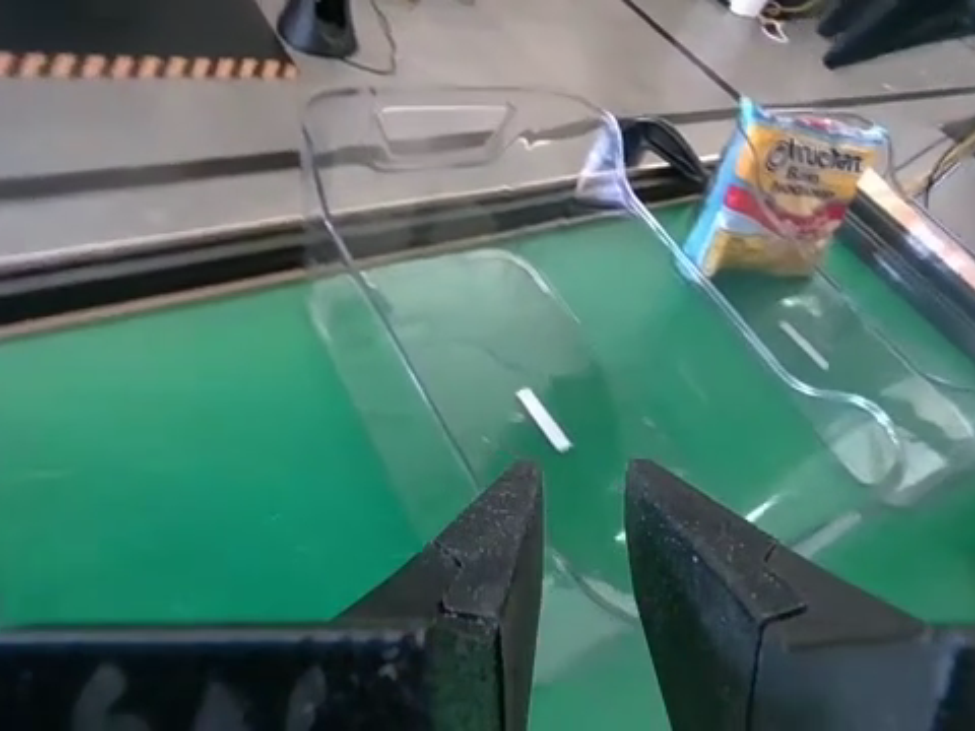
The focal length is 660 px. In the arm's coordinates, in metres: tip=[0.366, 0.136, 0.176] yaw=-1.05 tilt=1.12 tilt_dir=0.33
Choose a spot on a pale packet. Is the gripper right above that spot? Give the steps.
Pale packet: pixel (785, 187)
Where the gripper would land: below the image
Offset right in the image ≈ 0.197 m
Offset up in the image ≈ 0.313 m
Image right, in the arm's axes = (cos(yaw), sin(yaw)) = (cos(-1.05), sin(-1.05)) = (0.498, -0.867)
Image up, in the arm's axes = (-sin(yaw), cos(yaw)) = (0.867, 0.498)
Move = offset right · image right + offset up · image up = 0.197 · (0.498, -0.867) + 0.313 · (0.867, 0.498) = (0.369, -0.015) m
New position = tip + move = (0.366, 0.136) + (0.369, -0.015) = (0.735, 0.121) m
Length of the move = √(0.369² + (-0.015)²) = 0.369 m
Lined up (within 0.02 m)? 0.369 ≥ 0.02, so no
